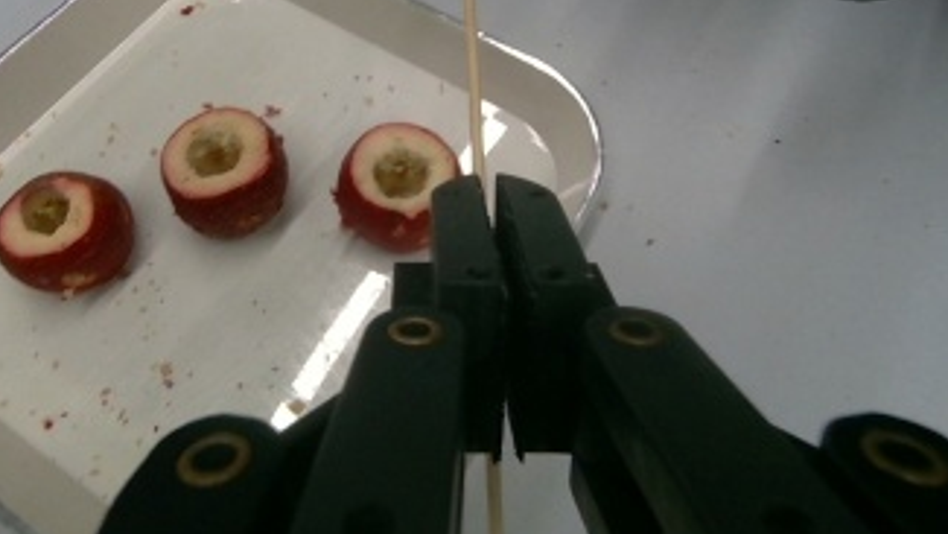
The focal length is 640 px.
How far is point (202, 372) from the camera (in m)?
0.146
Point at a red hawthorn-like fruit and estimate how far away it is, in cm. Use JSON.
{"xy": [398, 161], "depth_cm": 15.5}
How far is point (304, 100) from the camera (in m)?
0.181
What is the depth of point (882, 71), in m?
0.195
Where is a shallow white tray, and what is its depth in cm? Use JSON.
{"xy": [30, 383], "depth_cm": 14.4}
